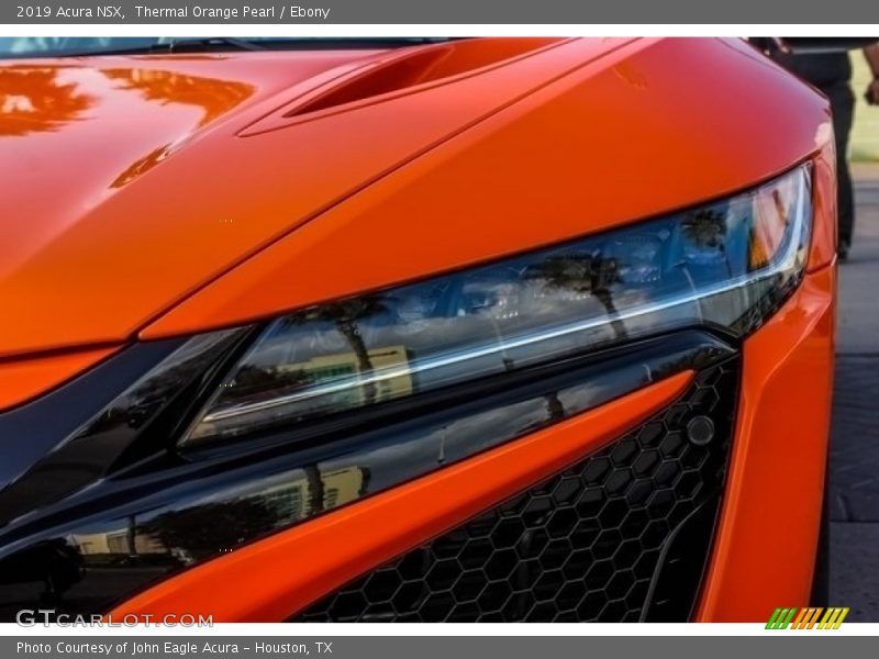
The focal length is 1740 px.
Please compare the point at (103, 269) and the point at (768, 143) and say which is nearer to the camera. the point at (103, 269)
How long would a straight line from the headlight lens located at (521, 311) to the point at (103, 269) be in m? approx. 0.35 m
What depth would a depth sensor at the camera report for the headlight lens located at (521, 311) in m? approx. 1.45 m
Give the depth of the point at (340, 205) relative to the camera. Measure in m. approx. 1.44 m
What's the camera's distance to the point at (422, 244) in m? approx. 1.43 m
